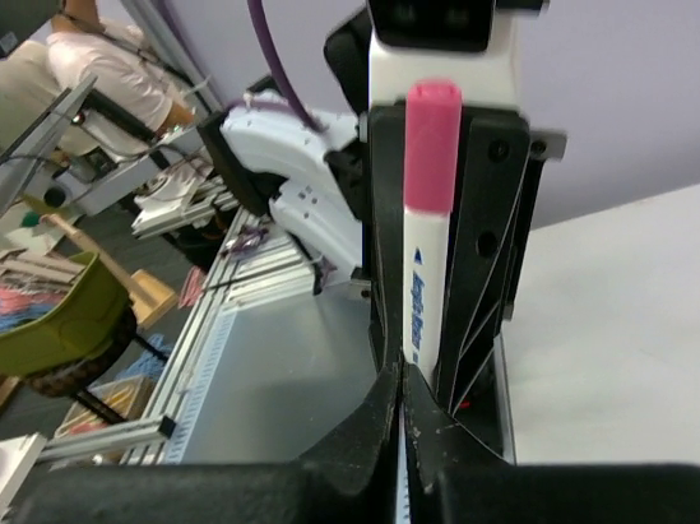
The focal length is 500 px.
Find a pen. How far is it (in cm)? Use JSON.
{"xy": [435, 101], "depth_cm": 11.0}
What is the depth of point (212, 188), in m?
1.29
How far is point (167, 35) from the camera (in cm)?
60.5
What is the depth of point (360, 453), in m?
0.08
